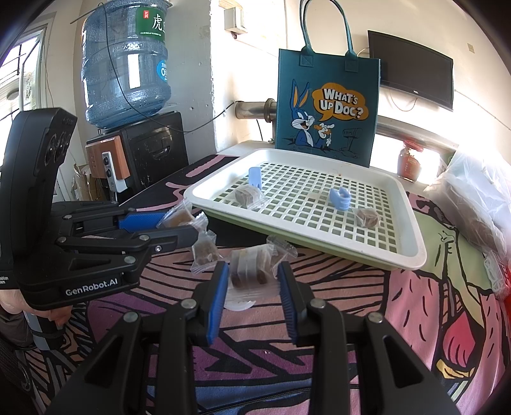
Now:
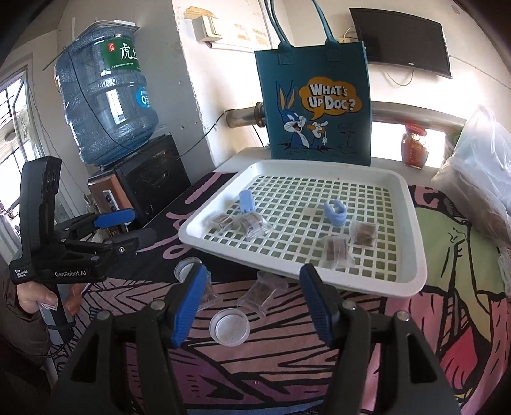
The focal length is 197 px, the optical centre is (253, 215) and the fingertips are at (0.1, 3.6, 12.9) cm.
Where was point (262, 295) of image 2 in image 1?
[272, 260]
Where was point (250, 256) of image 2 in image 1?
[264, 218]
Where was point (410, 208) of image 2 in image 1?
[407, 204]
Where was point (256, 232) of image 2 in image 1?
[264, 204]
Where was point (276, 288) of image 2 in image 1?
[287, 253]
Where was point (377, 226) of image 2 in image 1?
[377, 215]
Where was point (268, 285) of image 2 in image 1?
[279, 250]
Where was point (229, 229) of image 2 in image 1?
[234, 200]
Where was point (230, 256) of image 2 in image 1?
[242, 217]
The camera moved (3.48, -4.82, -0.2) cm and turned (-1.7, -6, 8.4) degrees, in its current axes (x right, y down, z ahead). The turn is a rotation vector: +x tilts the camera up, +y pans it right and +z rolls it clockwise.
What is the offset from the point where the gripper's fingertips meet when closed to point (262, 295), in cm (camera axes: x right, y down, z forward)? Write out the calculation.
In image 1: (272, 260)
Lens distortion: too large to triangulate
Estimated depth ≈ 19.3 cm
Right of the camera ≈ 1.0 cm
Down from the camera ≈ 8.4 cm
From the fingertips = (right, down, depth) - fingertips = (1.0, 8.4, 19.3) - (0.1, 3.6, 12.9) = (0.9, 4.8, 6.4) cm
Between the fingers? no
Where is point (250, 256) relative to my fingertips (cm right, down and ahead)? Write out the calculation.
In image 1: (264, 218)
Lens distortion: small
With the camera's turn undone = (264, 218) rotated by (1.7, 6, -8.4) degrees = (285, 209)
Disparity in y = 209 - 256 = -47 px
Pixels from centre = 209 - 215 = -6 px
Depth = (focal length × move down - pixels from centre × move ahead) / disparity = (197 × (-4.82) - (-6) × (-0.2)) / (-47) = (-949.54 - 1.2) / (-47) = -950.74 / (-47) = 20.2 cm
Right of the camera = (x - centre x) × depth / focal length = (250 - 253) × 20.2 / 197 = -0.3 cm
Down from the camera = (y - centre y) × depth / focal length = (256 - 215) × 20.2 / 197 = 4.2 cm
From the fingertips = (right, down, depth) - fingertips = (-0.3, 4.2, 20.2) - (0.1, 3.6, 12.9) = (-0.4, 0.6, 7.3) cm
Between the fingers? no
